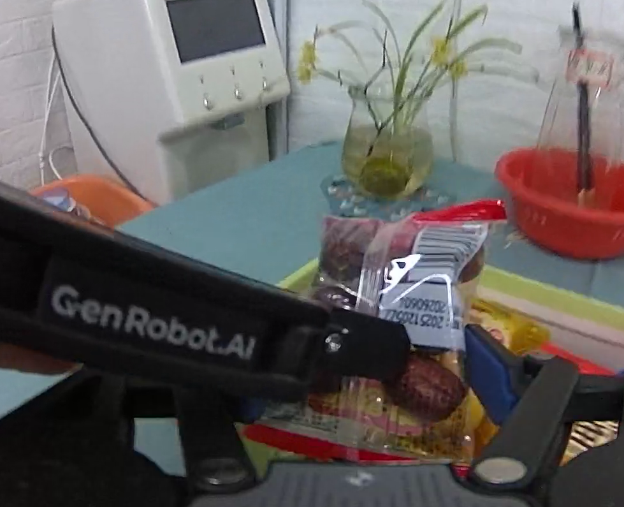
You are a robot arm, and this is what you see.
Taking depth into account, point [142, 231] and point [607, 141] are 0.497 m apart.
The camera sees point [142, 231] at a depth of 0.495 m.
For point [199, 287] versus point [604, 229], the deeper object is point [604, 229].
